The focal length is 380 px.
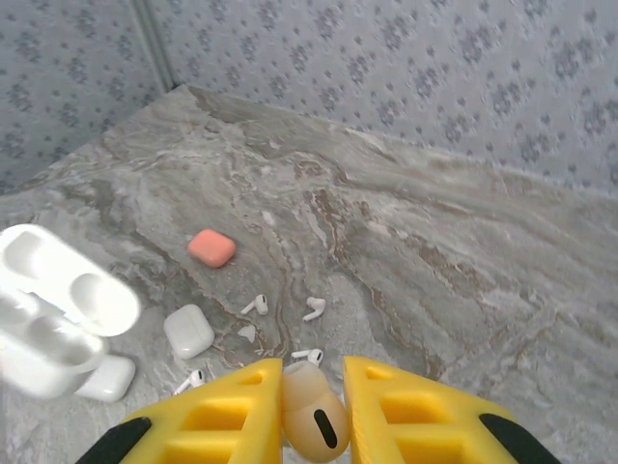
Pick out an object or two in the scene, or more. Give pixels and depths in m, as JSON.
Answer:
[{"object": "marble table", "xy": [435, 243], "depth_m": 0.488}, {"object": "white earbud", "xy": [311, 419], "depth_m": 0.084}, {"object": "closed white case", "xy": [188, 332], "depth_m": 0.404}, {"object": "orange-red case", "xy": [210, 247], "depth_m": 0.485}]

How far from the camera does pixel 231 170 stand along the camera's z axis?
625 mm

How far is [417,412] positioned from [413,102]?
23.91 inches

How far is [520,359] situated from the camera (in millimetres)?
378

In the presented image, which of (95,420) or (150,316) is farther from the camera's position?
(150,316)

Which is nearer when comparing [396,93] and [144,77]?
[396,93]

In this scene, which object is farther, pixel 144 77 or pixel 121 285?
pixel 144 77

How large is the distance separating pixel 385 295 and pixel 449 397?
37.9cm

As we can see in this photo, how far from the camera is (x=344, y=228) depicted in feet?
1.70

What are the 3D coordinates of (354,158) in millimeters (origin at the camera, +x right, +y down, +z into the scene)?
(74, -123, 623)

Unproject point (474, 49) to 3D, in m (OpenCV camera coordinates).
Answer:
(0.224, -0.249, 0.510)

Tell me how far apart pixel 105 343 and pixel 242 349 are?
0.27m

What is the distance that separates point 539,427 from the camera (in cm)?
33.5

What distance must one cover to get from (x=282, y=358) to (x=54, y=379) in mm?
280

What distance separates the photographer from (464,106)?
568mm

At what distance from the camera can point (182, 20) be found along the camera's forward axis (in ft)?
2.50

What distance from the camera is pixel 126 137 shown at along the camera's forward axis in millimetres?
721

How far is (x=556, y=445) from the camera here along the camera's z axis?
0.33 meters
